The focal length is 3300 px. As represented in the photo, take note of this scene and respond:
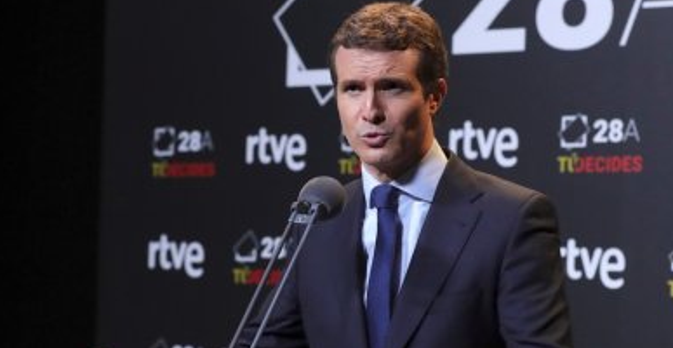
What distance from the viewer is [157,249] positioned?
11.7 m

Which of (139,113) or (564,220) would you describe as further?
(139,113)

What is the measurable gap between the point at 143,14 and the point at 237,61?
592mm

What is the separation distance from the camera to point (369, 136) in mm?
5791

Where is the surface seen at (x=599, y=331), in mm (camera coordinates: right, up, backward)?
(784, -470, -9837)

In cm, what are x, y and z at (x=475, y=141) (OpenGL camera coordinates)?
(44, 10, -1036)

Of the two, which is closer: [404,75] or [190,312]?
[404,75]

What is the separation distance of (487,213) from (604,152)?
4093 mm

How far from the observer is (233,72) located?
1142 centimetres

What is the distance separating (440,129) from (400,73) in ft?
15.3

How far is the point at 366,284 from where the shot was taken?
5.90m

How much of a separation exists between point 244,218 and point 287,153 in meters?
0.32

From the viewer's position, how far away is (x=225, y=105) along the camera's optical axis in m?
11.4

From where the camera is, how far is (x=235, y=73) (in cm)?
1141

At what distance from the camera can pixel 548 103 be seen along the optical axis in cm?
1007

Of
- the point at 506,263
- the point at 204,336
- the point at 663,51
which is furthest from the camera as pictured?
the point at 204,336

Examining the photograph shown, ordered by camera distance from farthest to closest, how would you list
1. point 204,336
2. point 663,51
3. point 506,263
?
point 204,336, point 663,51, point 506,263

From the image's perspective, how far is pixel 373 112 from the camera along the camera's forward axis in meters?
5.75

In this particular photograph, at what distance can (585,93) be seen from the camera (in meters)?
9.92

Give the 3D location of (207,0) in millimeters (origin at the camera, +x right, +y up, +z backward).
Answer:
(-453, 608, -11604)

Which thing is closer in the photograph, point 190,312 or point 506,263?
point 506,263

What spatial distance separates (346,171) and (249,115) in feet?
1.98

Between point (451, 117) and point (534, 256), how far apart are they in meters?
4.77
